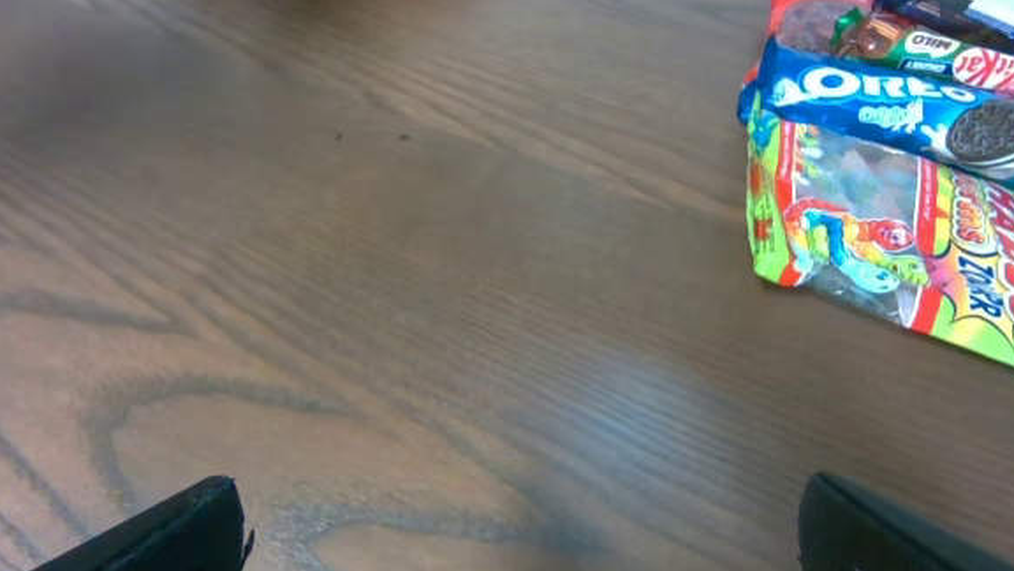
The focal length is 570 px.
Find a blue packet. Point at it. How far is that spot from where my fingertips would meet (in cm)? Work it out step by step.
Where the fingertips would meet: at (511, 521), depth ≈ 9.5 cm
Blue packet: at (1000, 138), depth ≈ 29.7 cm
Ahead = object depth - fingertip depth = 29.7 - 9.5 = 20.2 cm
Right of the fingertips ≈ 25.7 cm
Down from the fingertips ≈ -12.6 cm
Distance = sqrt(ahead^2 + right^2 + down^2) = sqrt(20.2^2 + 25.7^2 + (-12.6)^2) = 35.0 cm
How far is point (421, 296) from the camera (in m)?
0.264
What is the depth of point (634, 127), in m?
0.351
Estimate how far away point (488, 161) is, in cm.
32.6
